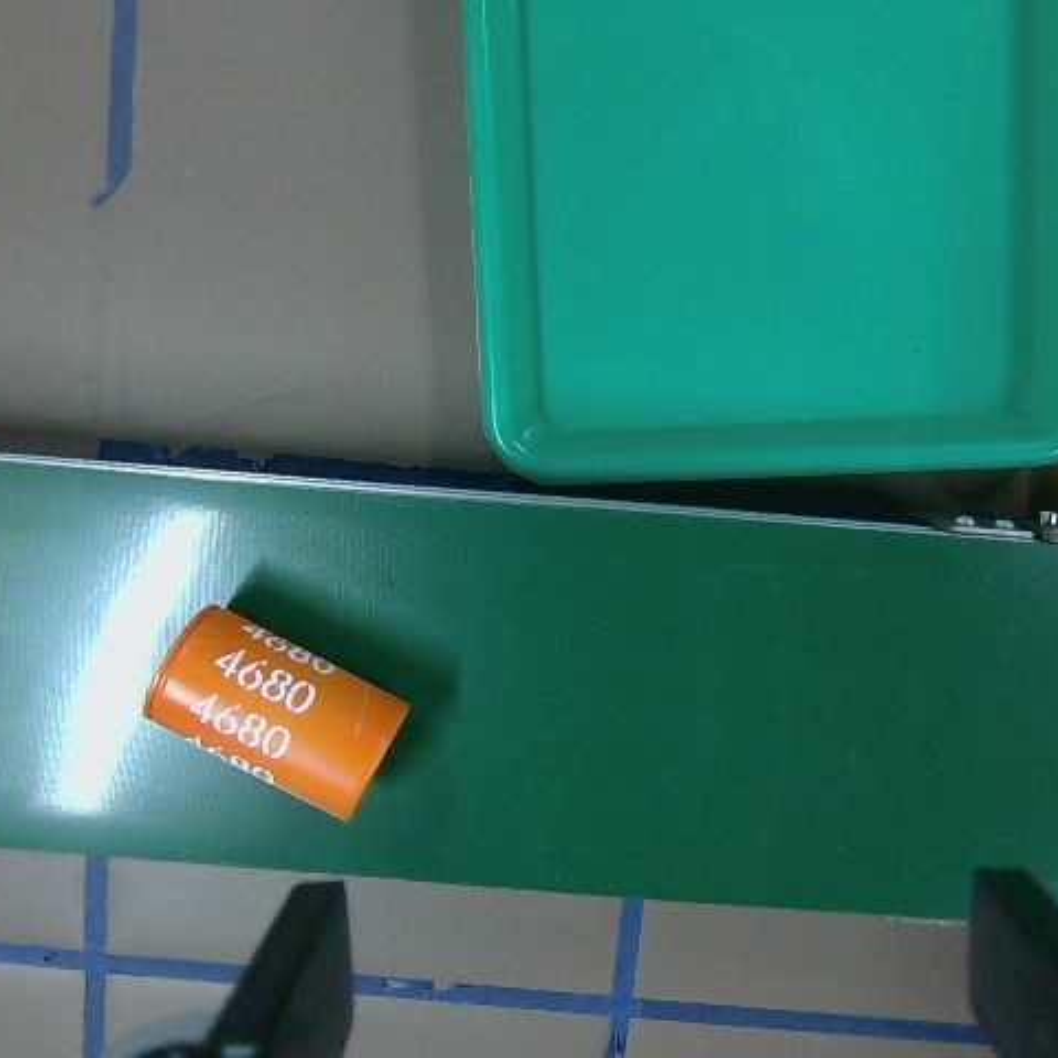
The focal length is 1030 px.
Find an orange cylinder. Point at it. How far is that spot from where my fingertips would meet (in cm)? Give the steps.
Where the fingertips would meet: at (652, 898), depth ≈ 16.0 cm
Orange cylinder: at (243, 693), depth ≈ 36.4 cm
Forward = object depth - fingertip depth = 36.4 - 16.0 = 20.4 cm
Right of the fingertips ≈ -13.0 cm
Down from the fingertips ≈ 0.1 cm
Straight-line distance = sqrt(forward^2 + right^2 + down^2) = sqrt(20.4^2 + (-13.0)^2 + 0.1^2) = 24.2 cm
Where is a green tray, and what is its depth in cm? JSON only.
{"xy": [796, 236], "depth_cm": 42.4}
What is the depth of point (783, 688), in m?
0.385
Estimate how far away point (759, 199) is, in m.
0.422
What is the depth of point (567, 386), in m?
0.432
